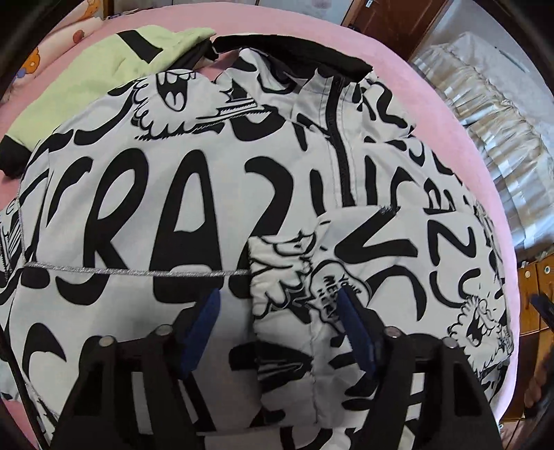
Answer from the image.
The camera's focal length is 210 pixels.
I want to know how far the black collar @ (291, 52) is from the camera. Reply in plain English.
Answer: Somewhere near 0.217 meters.
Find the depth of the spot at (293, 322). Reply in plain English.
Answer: 0.109 meters or so.
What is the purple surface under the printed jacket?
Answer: The surface under the jacket is pink, not purple.
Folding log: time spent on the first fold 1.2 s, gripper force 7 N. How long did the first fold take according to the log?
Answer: The first fold took 1.2 s.
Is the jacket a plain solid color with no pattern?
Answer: No, it is printed.
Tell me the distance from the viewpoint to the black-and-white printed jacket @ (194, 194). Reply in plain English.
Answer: It's roughly 0.139 meters from the lens.
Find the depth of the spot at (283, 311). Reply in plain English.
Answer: The camera is 0.110 meters from the spot at (283, 311).
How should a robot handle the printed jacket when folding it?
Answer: Pinch the fabric gently by an edge and fold it over slowly so it does not bunch up.
